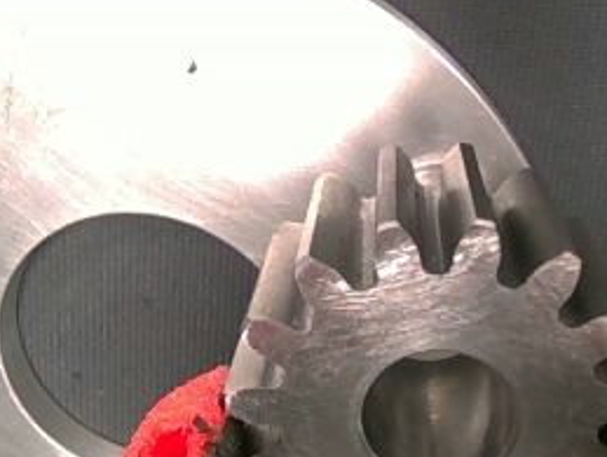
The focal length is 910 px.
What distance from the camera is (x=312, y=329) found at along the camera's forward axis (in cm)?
8.1

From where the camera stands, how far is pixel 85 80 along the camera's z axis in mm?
128

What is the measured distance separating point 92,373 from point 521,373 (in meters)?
0.092

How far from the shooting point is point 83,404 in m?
0.157

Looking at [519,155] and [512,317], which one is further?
[519,155]

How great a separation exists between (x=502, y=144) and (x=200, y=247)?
0.049 meters

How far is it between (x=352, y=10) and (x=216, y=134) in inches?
1.04

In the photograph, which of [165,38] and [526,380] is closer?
[526,380]

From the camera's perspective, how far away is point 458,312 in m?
0.079

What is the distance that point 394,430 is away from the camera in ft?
0.295

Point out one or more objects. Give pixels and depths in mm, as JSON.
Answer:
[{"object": "carrier disc", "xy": [43, 104], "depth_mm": 131}, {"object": "planetary gear", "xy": [434, 399], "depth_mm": 93}]

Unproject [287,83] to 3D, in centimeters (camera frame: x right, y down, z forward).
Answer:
(-0.2, -2.0, 12.5)

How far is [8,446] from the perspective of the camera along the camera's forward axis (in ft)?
0.512

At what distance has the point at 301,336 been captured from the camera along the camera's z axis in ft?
0.268

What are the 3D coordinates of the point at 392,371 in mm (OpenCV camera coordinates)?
(9, 14, 92)

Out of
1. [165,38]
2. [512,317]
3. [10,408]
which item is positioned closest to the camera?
[512,317]

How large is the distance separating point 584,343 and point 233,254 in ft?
0.238

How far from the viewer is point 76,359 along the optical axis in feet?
0.505
